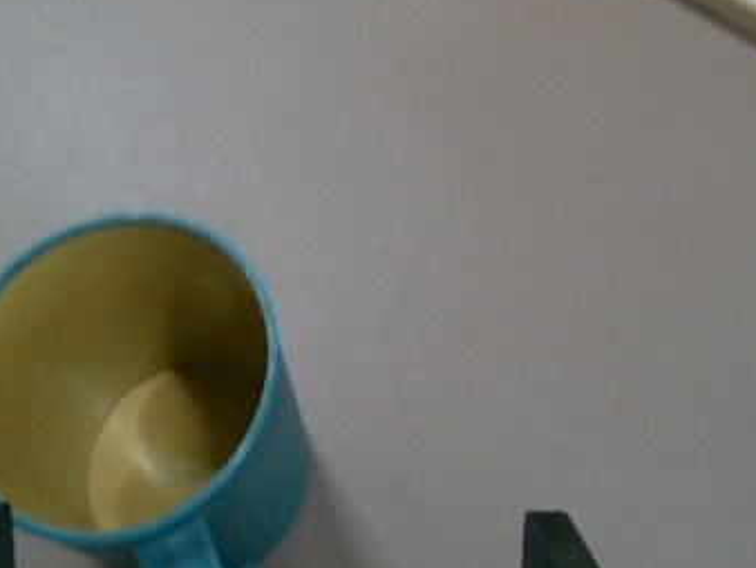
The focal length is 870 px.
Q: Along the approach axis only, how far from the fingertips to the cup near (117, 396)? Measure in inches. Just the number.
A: 5.1
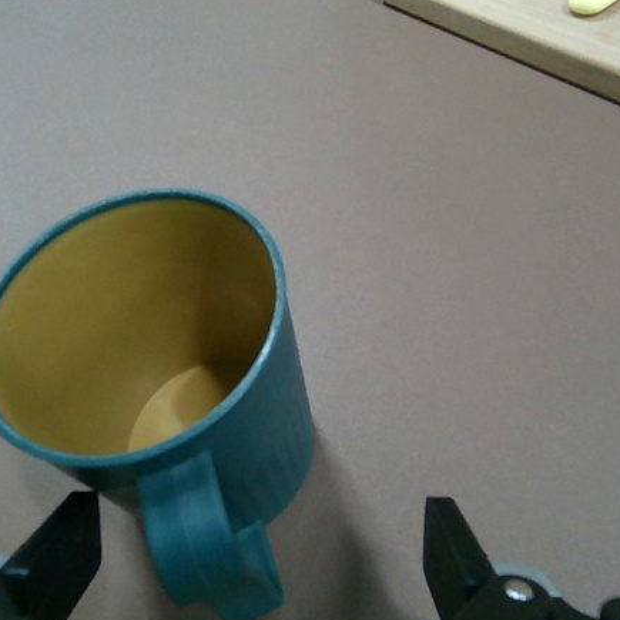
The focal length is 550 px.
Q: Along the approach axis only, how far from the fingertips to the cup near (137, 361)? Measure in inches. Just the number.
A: 2.0
